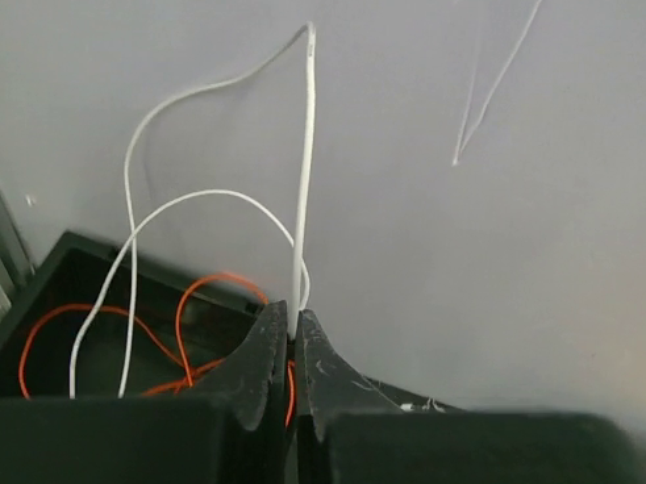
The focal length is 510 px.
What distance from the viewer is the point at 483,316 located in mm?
279

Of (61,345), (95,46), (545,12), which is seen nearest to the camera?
(545,12)

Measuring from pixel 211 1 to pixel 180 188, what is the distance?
105 mm

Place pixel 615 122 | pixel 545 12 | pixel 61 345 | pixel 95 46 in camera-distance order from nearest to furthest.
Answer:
pixel 545 12, pixel 615 122, pixel 95 46, pixel 61 345

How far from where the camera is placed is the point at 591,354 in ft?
0.935

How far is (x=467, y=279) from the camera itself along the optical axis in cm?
25.5

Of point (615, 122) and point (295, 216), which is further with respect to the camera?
point (295, 216)

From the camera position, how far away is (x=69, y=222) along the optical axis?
30.7cm

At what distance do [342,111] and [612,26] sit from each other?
8.6 centimetres

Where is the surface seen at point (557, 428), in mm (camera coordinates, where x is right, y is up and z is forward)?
(15, -12, 34)

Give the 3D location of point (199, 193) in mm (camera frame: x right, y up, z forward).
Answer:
(-60, 23, 249)

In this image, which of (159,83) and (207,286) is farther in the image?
(207,286)

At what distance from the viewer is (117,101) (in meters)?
0.213

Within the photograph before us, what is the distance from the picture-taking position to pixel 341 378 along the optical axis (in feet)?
0.300

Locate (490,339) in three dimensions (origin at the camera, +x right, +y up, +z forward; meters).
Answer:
(0.096, -0.057, 0.298)

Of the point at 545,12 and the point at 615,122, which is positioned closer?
the point at 545,12

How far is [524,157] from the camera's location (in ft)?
0.613

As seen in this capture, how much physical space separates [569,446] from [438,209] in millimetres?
192

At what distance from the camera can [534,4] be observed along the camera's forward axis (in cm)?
14.5

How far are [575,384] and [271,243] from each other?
208mm

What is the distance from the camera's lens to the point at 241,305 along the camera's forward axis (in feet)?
1.013

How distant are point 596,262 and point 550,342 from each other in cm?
7.8
